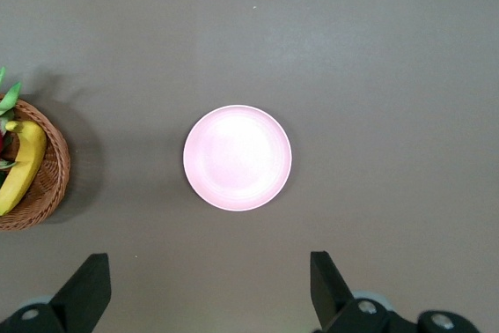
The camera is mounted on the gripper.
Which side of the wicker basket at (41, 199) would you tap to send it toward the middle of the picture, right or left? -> left
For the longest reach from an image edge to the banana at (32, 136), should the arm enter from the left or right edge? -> right
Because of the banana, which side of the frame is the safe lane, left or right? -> right
